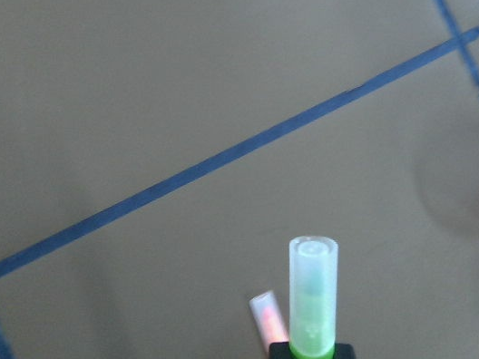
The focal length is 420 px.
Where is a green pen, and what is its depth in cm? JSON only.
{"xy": [313, 254], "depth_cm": 13.9}
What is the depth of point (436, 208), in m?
0.339
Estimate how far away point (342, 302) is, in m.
0.317
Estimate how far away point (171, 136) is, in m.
0.313
